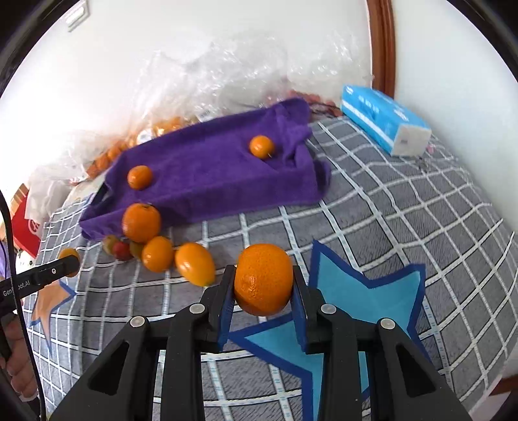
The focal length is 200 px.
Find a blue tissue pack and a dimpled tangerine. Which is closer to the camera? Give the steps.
Blue tissue pack: pixel (385, 122), depth ~ 21.5 cm
Dimpled tangerine: pixel (264, 279), depth ~ 9.5 cm
Depths: 9.5 < 21.5
Closer to the camera: dimpled tangerine
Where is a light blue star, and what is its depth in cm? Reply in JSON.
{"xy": [366, 300], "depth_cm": 12.9}
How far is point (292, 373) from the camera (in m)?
0.105
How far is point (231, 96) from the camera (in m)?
0.331
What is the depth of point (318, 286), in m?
0.147
